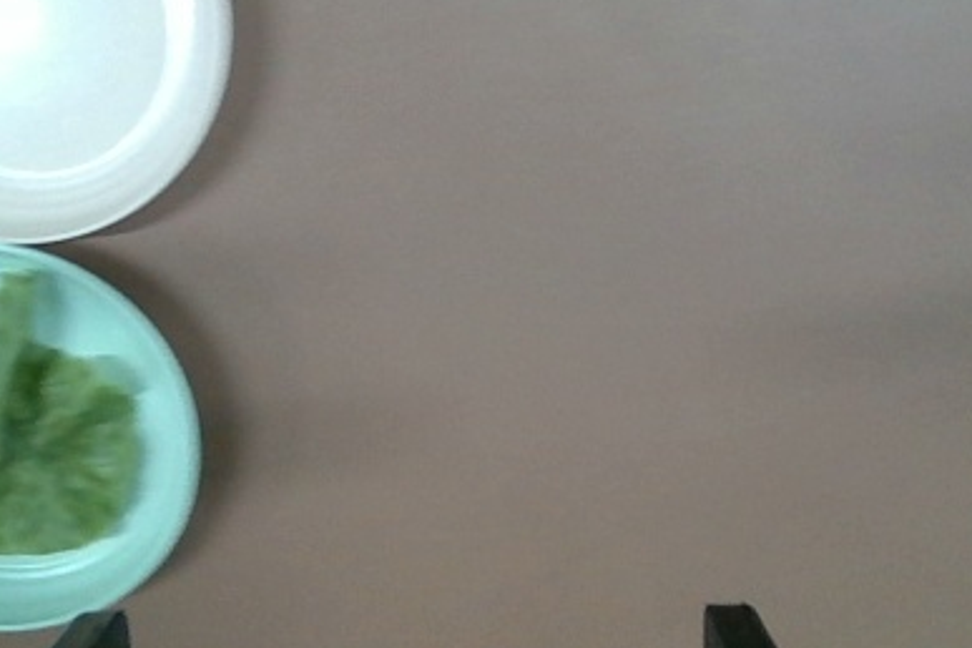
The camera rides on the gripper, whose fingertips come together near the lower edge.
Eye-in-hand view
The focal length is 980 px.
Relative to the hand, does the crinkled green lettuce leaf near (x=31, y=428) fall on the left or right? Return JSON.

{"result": "left"}

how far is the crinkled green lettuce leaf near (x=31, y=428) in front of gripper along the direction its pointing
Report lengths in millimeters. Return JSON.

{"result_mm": 304}

